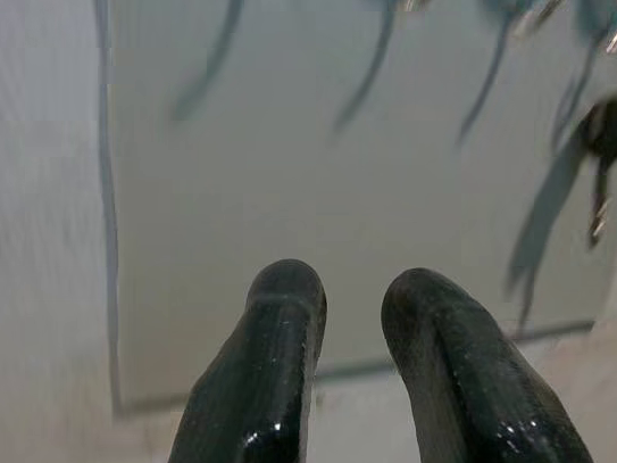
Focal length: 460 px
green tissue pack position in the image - not found
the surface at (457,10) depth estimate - 21.8 cm
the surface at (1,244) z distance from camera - 17.4 cm
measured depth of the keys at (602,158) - 27.4 cm
